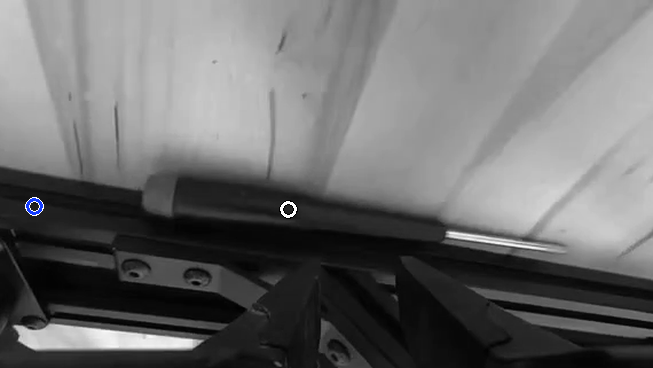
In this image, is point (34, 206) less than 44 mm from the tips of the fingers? no
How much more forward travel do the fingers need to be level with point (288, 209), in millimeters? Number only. 24
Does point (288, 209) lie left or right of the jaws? left
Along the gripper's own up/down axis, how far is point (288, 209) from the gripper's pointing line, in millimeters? 12 up
